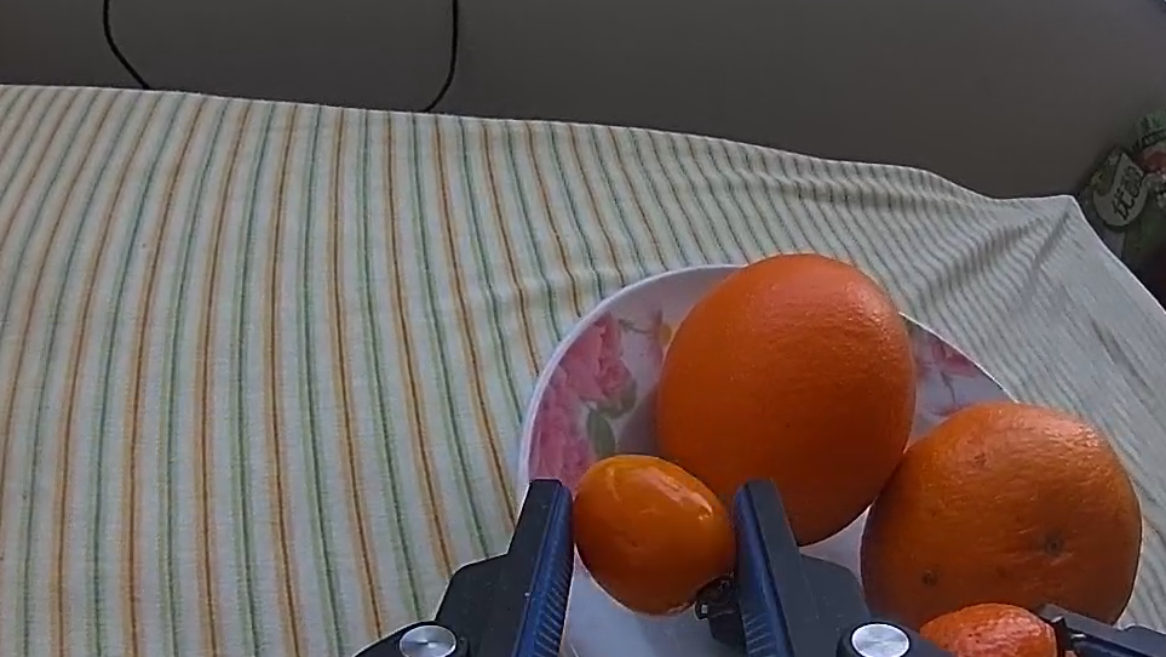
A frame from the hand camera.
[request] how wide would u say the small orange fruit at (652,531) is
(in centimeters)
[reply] 2 cm
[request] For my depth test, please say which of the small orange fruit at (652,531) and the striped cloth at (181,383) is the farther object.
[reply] the striped cloth
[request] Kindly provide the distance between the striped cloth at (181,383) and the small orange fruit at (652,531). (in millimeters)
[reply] 136 mm
